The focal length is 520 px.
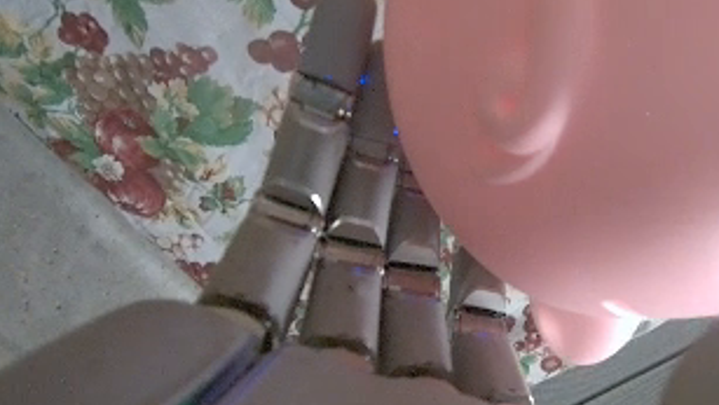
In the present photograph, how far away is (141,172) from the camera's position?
28.70 inches

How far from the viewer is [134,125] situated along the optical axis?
700 millimetres

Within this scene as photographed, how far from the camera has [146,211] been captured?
2.474 ft

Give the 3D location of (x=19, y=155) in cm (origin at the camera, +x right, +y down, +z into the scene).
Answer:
(-36.5, -4.3, 73.1)

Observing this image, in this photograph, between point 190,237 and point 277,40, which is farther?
point 190,237

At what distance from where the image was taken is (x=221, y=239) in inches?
29.85

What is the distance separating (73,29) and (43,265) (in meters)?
0.24

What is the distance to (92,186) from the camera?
0.75 metres

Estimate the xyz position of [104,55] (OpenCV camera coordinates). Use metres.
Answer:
(-0.254, -0.140, 0.668)

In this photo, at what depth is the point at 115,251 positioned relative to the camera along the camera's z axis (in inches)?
30.07

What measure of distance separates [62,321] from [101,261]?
0.301 feet

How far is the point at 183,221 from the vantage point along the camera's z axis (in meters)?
0.75

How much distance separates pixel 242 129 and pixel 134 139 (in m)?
0.12

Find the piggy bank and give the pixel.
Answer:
(649, 36)

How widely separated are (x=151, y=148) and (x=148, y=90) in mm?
66

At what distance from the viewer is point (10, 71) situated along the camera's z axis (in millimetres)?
695
